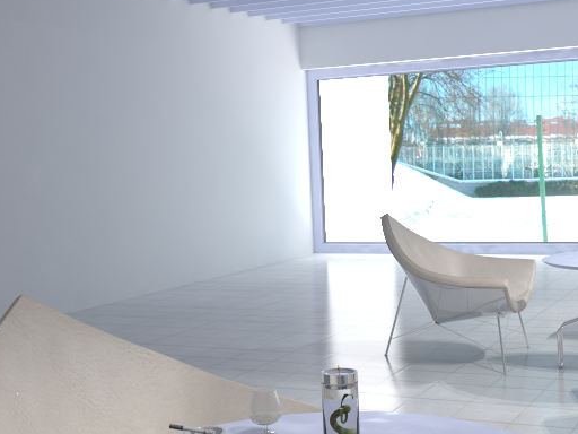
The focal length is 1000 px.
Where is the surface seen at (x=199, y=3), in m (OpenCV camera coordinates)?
(-0.81, -1.92, 9.00)

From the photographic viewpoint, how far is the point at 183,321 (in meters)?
6.77

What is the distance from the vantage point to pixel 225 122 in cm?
938

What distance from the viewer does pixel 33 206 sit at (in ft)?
23.2

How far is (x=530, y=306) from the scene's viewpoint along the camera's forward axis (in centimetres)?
672

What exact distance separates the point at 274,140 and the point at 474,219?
2.95 m

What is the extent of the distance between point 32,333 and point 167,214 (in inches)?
236

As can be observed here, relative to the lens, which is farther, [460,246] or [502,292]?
[460,246]

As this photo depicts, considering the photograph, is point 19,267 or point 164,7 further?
point 164,7

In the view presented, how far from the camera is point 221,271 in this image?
930 cm

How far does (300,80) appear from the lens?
35.3 ft

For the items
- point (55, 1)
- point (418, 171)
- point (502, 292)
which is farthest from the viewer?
point (418, 171)

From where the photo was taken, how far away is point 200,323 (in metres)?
6.65

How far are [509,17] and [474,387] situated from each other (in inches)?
234

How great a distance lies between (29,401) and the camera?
8.07ft

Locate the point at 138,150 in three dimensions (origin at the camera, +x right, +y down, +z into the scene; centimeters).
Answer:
(-122, -54, 816)

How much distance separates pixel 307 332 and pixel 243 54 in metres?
4.26

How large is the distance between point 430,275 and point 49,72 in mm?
3669

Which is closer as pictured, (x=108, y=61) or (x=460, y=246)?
(x=108, y=61)

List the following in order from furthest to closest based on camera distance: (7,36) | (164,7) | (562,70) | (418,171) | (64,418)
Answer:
(418,171) → (562,70) → (164,7) → (7,36) → (64,418)

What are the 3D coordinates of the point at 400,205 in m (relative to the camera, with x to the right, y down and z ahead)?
(1.36, -0.15, 12.25)

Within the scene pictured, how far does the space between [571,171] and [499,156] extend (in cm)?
85

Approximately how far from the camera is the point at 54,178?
7.27 m
